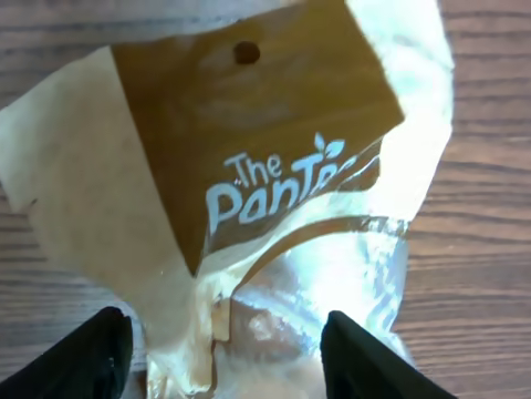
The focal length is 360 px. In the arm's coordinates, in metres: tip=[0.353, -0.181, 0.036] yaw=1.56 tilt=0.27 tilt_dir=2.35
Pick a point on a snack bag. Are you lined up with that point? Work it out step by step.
Snack bag: pixel (216, 156)
Going straight down, the gripper lands at: (196, 260)
Error right in the picture ≈ 0.001 m
Error up in the picture ≈ 0.045 m
Picture right, in the arm's axes = (cos(yaw), sin(yaw)) = (cos(1.56), sin(1.56)) = (0.011, 1.000)
Picture up, in the arm's axes = (-sin(yaw), cos(yaw)) = (-1.000, 0.011)
Move = error right × picture right + error up × picture up = 0.001 × (0.011, 1.000) + 0.045 × (-1.000, 0.011) = (-0.045, 0.001) m
New position = tip + move = (0.353, -0.181) + (-0.045, 0.001) = (0.308, -0.180) m
Distance to move = √((-0.045)² + 0.001²) = 0.045 m
Lined up (within 0.02 m)? 0.045 ≥ 0.02, so no
